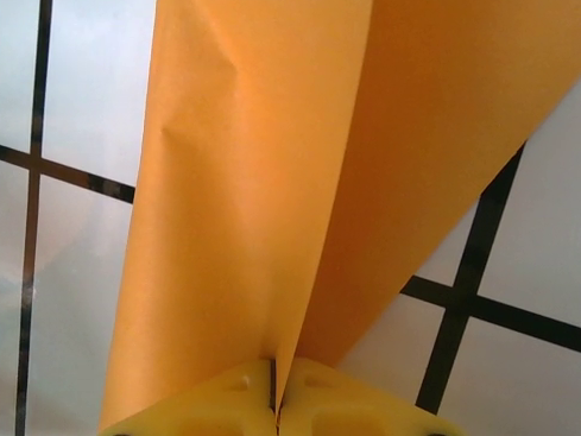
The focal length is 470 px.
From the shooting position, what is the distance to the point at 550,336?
7.6 cm

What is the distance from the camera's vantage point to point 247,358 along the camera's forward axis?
91 millimetres

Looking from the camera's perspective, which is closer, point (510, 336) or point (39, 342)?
point (510, 336)

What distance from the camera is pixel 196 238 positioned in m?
0.088

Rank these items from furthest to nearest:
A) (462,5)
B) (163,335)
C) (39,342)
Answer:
(39,342), (163,335), (462,5)

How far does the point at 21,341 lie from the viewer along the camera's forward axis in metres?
0.124

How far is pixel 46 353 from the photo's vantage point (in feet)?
0.398

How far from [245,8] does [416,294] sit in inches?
2.20

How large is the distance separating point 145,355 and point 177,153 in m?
0.043

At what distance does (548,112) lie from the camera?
0.229 ft

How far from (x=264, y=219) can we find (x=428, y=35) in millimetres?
39

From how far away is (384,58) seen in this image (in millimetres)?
72

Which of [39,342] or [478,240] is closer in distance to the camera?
[478,240]

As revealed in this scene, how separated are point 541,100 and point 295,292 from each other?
0.159 ft

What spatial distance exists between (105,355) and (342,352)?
2.42 inches

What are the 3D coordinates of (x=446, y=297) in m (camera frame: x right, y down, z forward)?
(0.026, 0.014, 0.081)

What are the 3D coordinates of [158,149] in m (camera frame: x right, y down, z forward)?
(-0.025, -0.013, 0.087)

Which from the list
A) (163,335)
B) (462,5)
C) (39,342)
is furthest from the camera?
(39,342)

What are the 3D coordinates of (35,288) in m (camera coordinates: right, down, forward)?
(-0.066, 0.018, 0.118)

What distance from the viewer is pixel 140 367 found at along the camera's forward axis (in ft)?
0.320

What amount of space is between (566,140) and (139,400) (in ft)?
0.308

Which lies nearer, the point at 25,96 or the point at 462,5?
the point at 462,5

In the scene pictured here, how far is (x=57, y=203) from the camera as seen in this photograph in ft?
0.363
